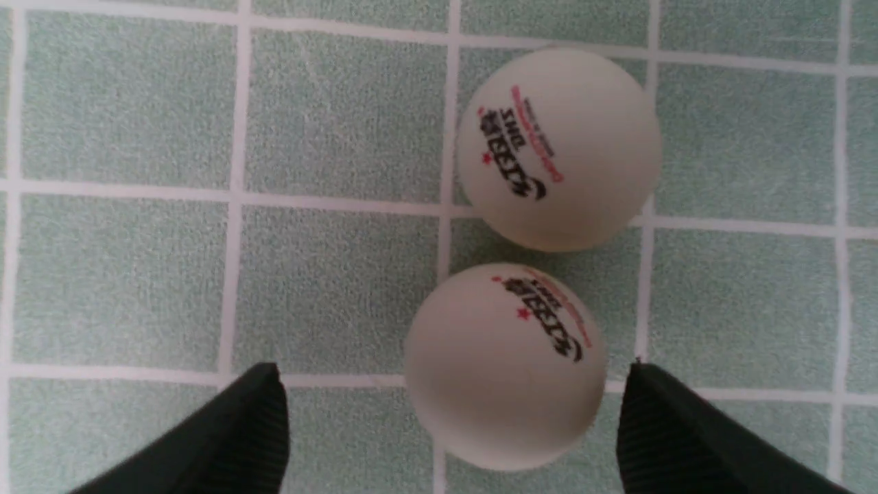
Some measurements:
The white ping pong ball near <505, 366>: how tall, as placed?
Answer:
0.037 metres
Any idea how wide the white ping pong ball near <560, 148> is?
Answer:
0.038 metres
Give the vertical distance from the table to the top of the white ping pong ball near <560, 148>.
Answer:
0.036 metres
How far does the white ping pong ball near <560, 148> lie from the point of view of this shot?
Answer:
0.110 metres
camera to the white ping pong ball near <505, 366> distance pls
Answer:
0.108 metres
